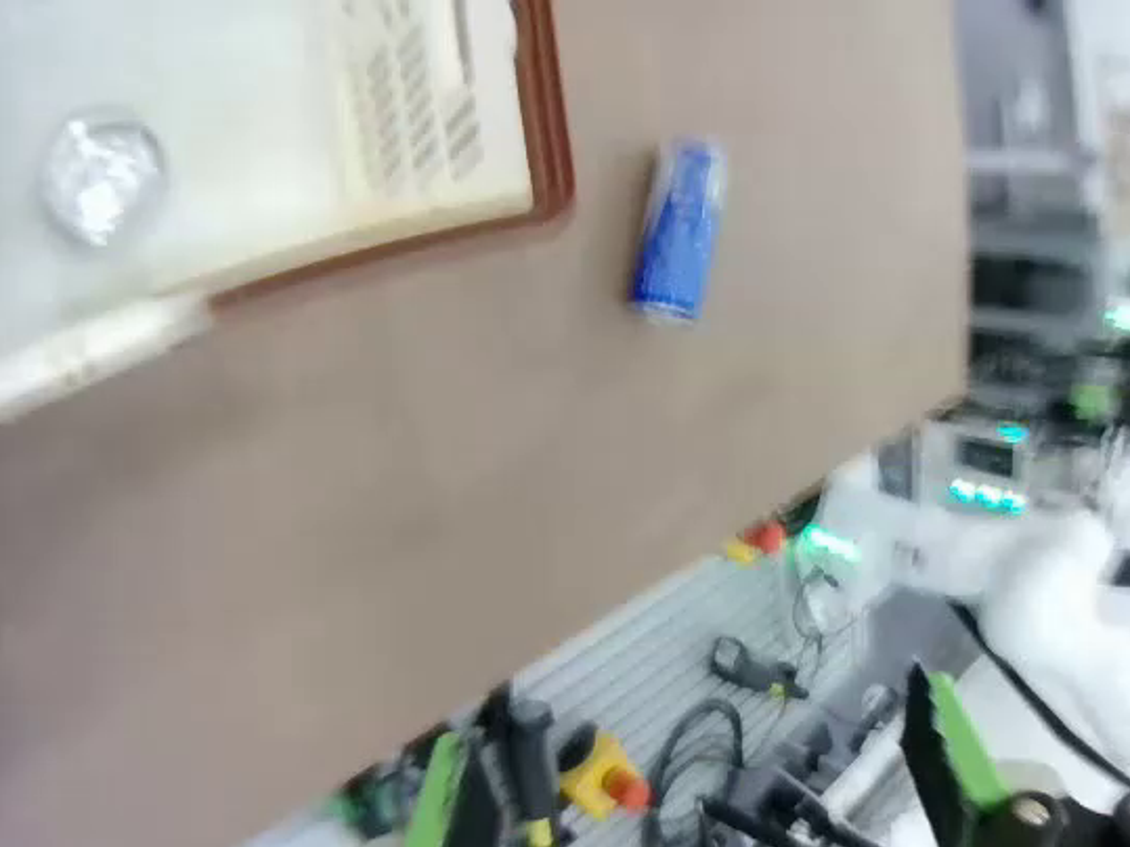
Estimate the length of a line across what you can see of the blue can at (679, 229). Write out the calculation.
Physical span ~ 5.3 cm
Opposite edges: (644, 223), (714, 236)
Span in the image = sqrt((714 - 644)**2 + (236 - 223)**2) = 71 px
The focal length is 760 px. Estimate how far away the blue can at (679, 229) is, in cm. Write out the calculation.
Distance = focal length * physical span / span in the image = 760 * 5.3 / 71 = 56.7 cm
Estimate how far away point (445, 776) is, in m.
0.129
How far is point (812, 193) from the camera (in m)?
0.689
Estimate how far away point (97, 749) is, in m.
0.354
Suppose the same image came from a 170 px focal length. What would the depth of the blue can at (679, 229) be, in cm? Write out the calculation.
Distance = focal length * physical span / span in the image = 170 * 5.3 / 71 = 12.7 cm
